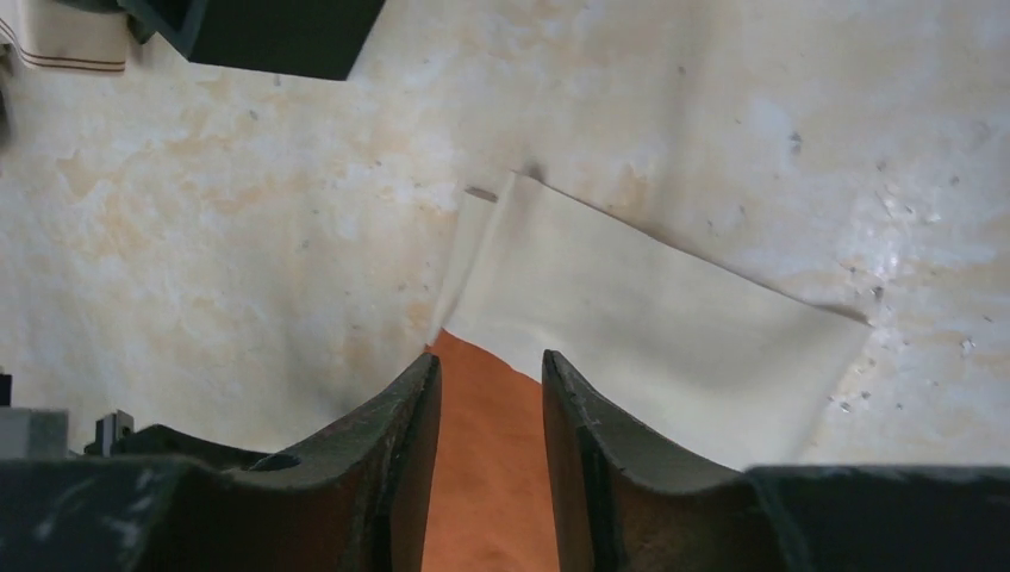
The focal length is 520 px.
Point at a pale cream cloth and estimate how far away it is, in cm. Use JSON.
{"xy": [717, 358], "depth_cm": 19.5}
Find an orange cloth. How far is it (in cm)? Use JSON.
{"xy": [488, 511], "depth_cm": 25.7}
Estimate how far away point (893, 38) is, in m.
0.149
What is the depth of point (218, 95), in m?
0.261
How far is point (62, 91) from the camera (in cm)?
31.1
